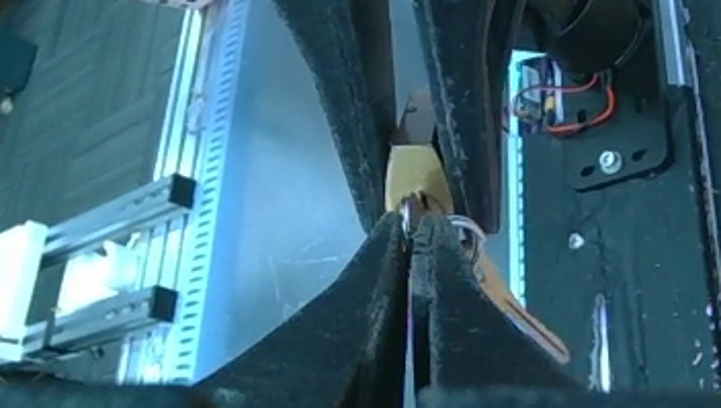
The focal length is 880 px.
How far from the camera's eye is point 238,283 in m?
0.771

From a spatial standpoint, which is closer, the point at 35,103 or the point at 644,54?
the point at 644,54

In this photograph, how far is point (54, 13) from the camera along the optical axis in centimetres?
399.4

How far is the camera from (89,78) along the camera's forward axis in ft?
11.227

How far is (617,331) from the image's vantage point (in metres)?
0.483

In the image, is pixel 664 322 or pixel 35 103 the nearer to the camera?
pixel 664 322

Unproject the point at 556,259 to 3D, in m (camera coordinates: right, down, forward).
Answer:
(0.118, 0.033, 0.525)

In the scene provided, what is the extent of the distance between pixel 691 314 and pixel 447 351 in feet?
1.327

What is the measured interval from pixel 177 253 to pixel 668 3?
0.519m

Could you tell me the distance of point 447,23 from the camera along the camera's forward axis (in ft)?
0.441

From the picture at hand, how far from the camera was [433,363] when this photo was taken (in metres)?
0.087

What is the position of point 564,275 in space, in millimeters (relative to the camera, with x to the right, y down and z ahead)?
(122, 42, 519)

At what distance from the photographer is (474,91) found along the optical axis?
0.142 meters

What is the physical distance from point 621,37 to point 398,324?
0.445m

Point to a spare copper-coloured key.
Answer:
(523, 320)

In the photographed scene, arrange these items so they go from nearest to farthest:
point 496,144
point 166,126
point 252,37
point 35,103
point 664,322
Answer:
1. point 496,144
2. point 664,322
3. point 252,37
4. point 166,126
5. point 35,103

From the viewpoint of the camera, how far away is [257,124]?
83.2 cm

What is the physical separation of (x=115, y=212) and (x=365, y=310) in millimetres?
867
